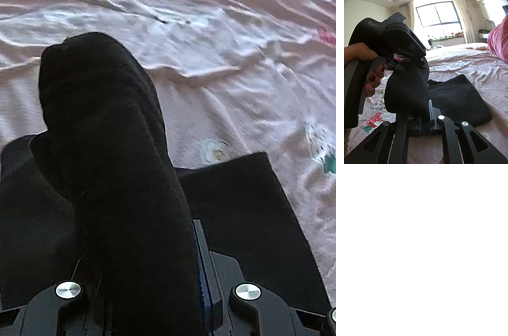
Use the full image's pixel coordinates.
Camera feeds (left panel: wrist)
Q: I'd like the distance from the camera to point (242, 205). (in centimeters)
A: 25.5 centimeters
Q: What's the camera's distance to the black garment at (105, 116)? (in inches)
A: 4.0 inches
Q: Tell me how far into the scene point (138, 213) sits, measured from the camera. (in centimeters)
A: 9.0 centimeters
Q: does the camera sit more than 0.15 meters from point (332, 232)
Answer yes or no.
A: Yes
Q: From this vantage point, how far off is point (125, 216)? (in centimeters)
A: 9.0 centimeters
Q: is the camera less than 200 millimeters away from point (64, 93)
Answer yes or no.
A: Yes
